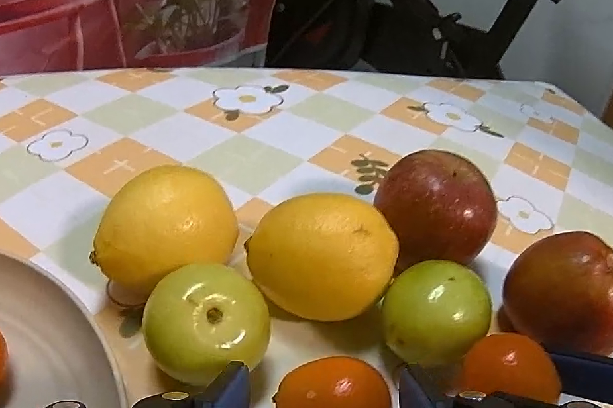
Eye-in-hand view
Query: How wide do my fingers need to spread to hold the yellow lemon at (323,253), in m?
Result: It's about 0.058m across.
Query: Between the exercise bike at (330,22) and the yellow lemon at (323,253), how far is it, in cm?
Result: About 123.4cm apart.
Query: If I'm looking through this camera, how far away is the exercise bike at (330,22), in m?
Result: The depth is 1.249m.
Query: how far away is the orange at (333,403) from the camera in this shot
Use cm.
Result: The orange at (333,403) sits about 15.7cm away.
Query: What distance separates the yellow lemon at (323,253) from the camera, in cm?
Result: It's roughly 19.3cm from the lens.
